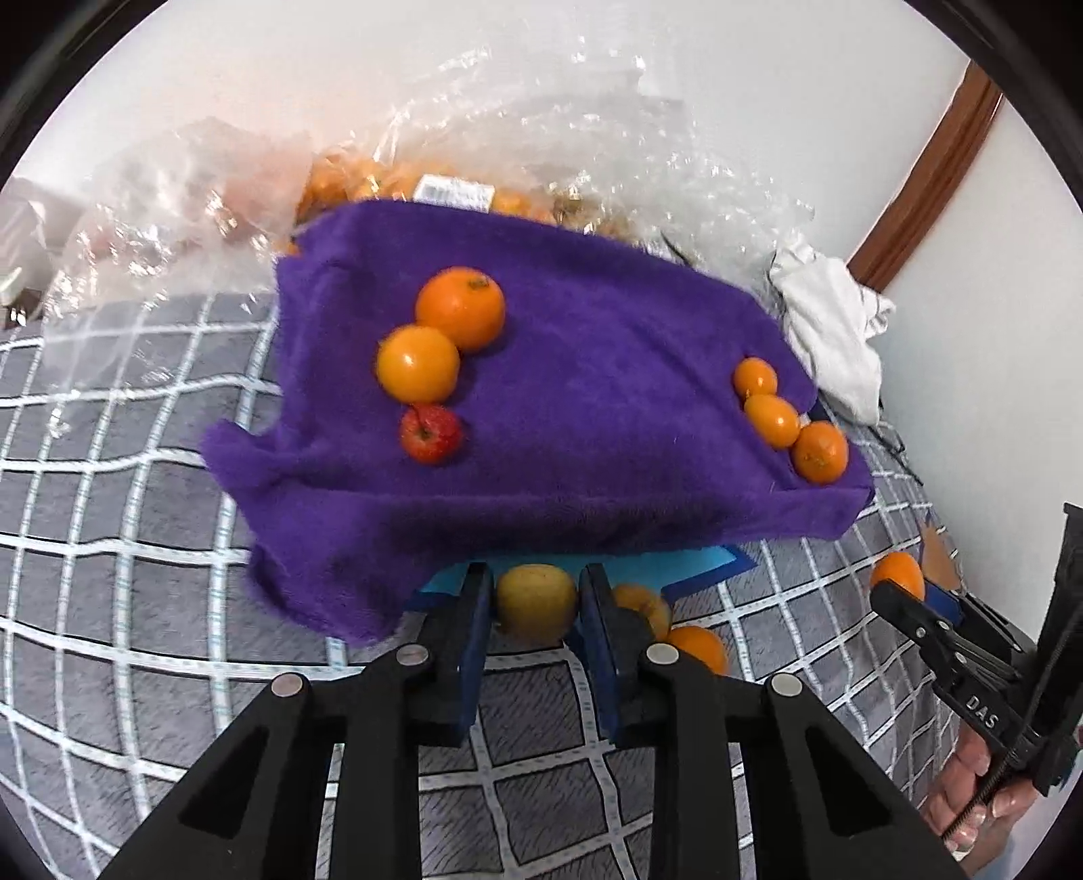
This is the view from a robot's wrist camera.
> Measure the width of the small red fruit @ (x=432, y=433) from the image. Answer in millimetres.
24 millimetres.
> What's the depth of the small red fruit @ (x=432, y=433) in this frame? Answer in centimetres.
14.7 centimetres.
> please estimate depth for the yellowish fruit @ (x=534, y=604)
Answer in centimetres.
10.8 centimetres.
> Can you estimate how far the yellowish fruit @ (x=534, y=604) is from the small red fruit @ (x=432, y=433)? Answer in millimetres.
73 millimetres.
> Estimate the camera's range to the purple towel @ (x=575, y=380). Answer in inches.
8.4 inches.
